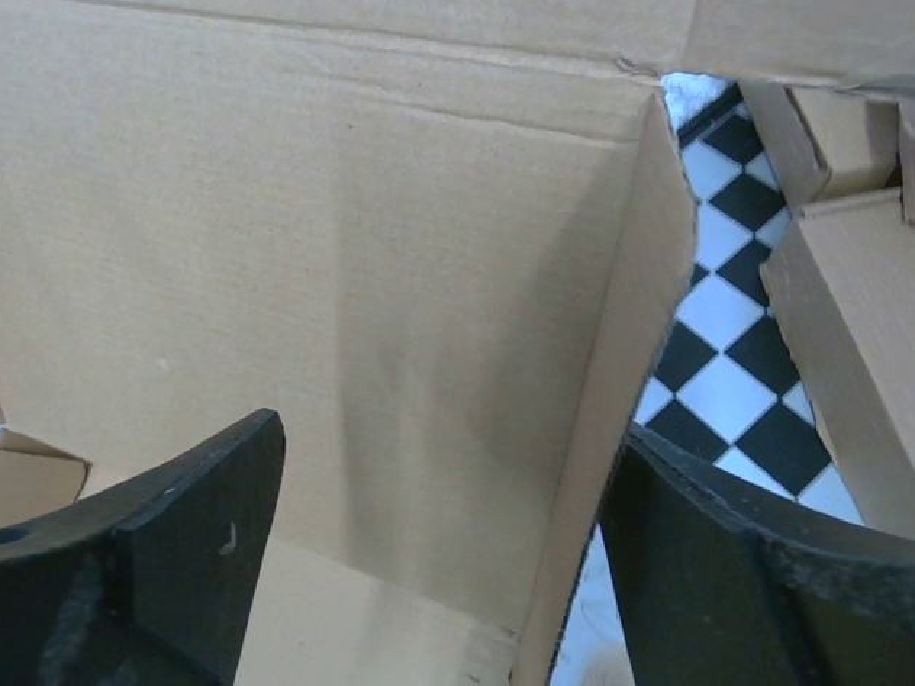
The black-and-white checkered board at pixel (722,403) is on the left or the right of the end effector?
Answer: Right.
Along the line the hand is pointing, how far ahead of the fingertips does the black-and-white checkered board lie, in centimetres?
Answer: 9.9 cm.
